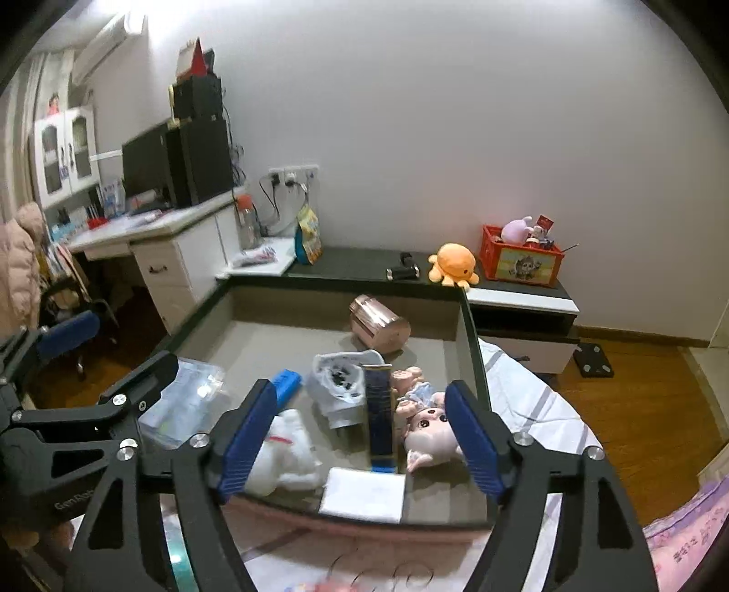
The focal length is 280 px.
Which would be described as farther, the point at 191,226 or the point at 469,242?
the point at 469,242

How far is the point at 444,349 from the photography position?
284 mm

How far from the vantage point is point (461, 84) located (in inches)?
30.51

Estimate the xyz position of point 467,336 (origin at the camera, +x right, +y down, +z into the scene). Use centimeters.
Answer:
(9.9, 2.2, 24.2)

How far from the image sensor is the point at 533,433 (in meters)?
0.19

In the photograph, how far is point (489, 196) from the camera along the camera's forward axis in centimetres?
102.7

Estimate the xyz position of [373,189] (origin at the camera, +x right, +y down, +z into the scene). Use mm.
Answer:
(64, -521, 1114)

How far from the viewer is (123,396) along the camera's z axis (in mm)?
84

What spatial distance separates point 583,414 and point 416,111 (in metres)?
1.45

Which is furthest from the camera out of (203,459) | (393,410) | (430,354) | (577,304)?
(577,304)

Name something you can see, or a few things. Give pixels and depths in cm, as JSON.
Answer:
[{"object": "dark blue box", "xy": [379, 417], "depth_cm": 17.9}, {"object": "copper tin", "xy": [380, 323], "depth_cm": 25.4}, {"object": "doll", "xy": [421, 421], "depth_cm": 17.8}]

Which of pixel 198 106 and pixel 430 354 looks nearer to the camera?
pixel 430 354

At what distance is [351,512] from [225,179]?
4.289ft

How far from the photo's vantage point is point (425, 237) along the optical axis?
1.19 meters

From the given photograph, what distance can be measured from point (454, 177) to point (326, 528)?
119.2 cm

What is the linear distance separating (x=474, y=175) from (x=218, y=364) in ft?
3.73

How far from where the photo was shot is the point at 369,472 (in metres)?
0.16

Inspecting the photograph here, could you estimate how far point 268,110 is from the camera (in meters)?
0.96
